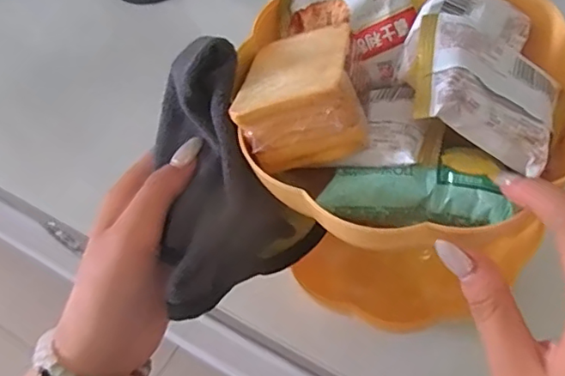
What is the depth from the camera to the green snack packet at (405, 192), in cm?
26.4
